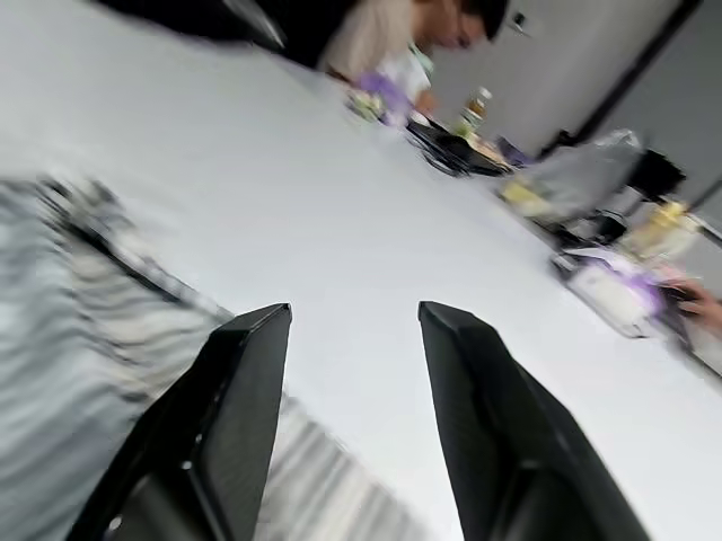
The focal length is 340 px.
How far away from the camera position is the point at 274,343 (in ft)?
0.29

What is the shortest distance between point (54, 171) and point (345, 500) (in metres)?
0.24

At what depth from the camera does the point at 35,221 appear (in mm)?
170

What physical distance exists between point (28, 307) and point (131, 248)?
0.186ft

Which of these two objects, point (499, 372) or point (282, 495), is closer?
point (499, 372)

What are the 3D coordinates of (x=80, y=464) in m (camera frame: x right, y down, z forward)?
(-0.092, 0.058, 0.112)

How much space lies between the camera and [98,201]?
0.652 feet

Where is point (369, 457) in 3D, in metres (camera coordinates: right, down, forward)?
(0.005, 0.079, 0.163)

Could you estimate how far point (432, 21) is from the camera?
1116 mm

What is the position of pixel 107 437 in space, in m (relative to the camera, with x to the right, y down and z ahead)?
(-0.089, 0.052, 0.121)

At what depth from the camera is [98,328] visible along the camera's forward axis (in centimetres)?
14.8

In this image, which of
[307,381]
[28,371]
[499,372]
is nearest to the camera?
[499,372]

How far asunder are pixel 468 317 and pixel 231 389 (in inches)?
2.09

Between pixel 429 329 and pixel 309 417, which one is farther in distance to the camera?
pixel 309 417

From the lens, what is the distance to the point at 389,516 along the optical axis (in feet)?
0.48

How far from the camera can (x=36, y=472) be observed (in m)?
0.11

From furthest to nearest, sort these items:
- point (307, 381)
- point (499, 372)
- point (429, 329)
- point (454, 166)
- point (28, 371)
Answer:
point (454, 166)
point (307, 381)
point (28, 371)
point (429, 329)
point (499, 372)

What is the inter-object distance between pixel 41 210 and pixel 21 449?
0.420 ft

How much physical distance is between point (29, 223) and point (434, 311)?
0.20 m

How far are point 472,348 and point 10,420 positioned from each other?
0.15 meters

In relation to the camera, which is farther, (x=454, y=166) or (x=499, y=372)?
(x=454, y=166)

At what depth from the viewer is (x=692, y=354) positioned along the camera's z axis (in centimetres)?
54.0

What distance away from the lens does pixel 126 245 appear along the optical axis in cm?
18.6
